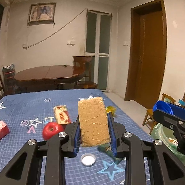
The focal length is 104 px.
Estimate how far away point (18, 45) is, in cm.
158.8
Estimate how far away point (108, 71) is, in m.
2.536
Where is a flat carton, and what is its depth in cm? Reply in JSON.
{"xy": [62, 114], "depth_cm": 40.5}
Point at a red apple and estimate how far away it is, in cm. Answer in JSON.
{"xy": [51, 129], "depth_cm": 27.2}
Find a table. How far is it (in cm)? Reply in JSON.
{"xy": [28, 102], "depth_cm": 51.4}
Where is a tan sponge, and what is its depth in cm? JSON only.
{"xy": [93, 121], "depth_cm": 9.0}
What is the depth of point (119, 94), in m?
2.450
